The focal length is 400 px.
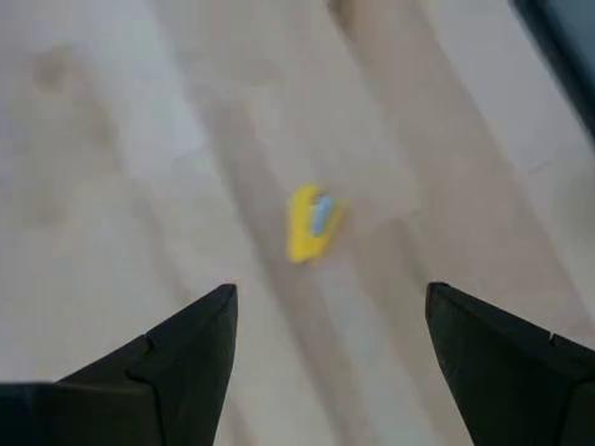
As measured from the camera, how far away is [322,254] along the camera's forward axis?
0.21m

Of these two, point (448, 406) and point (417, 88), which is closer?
point (448, 406)

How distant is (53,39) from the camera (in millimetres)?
238

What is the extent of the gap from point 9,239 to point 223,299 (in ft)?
0.64

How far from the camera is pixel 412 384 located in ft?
0.64

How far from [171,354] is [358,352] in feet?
0.49

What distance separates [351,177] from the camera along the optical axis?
21.3cm

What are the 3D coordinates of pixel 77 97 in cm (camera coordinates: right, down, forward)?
(-12.8, -7.3, 23.1)

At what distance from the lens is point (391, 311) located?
0.662 ft

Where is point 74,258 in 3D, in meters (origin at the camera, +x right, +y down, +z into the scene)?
(-0.122, 0.019, 0.217)

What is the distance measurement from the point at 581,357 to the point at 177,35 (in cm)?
24.2

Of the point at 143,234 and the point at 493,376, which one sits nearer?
the point at 493,376

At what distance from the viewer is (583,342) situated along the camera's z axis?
0.636ft

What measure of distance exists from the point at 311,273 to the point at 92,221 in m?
0.12

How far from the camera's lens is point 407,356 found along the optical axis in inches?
7.80

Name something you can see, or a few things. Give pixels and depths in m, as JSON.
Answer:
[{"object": "stapler", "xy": [311, 223], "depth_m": 0.196}]

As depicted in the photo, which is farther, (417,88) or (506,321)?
(417,88)

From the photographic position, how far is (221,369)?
89mm
